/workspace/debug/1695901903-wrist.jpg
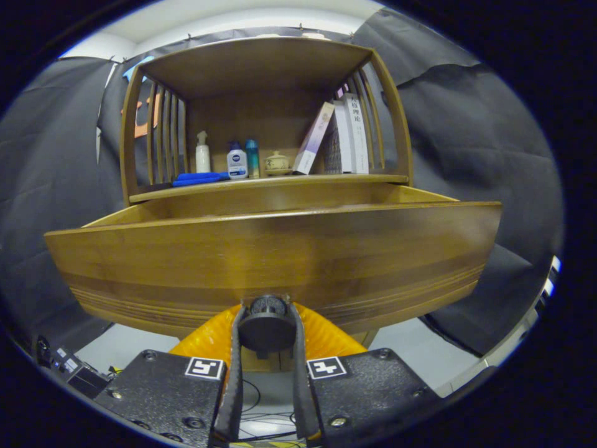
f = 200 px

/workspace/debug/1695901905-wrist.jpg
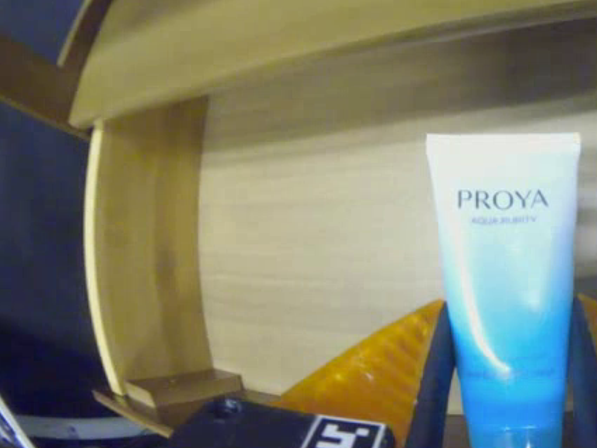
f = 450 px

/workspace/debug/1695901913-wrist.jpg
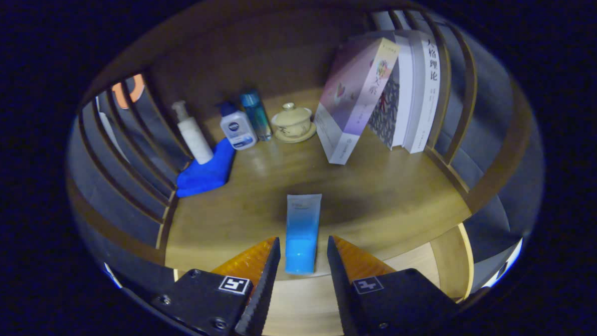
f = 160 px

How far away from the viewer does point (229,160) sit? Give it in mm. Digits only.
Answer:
322
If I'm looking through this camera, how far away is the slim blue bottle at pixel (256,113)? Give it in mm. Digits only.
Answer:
320
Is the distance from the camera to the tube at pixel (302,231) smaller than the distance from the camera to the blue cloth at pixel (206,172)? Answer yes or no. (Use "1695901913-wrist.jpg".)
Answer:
Yes.
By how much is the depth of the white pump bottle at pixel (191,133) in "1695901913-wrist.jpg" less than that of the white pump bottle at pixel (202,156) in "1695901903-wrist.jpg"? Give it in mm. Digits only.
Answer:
238
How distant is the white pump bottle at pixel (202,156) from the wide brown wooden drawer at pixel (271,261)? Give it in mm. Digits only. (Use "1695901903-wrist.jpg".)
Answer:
551
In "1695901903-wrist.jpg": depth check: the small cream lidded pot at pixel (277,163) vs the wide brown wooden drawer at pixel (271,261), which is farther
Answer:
small cream lidded pot
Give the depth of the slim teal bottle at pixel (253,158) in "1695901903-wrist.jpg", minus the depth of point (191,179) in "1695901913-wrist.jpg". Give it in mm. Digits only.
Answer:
312
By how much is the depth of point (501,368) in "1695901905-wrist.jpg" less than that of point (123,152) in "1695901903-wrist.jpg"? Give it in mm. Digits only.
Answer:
109
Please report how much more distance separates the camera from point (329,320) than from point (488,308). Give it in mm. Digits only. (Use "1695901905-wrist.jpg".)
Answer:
169
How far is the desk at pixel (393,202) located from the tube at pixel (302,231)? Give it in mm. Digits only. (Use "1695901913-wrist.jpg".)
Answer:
128
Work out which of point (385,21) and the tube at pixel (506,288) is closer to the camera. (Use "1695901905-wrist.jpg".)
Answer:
tube at pixel (506,288)
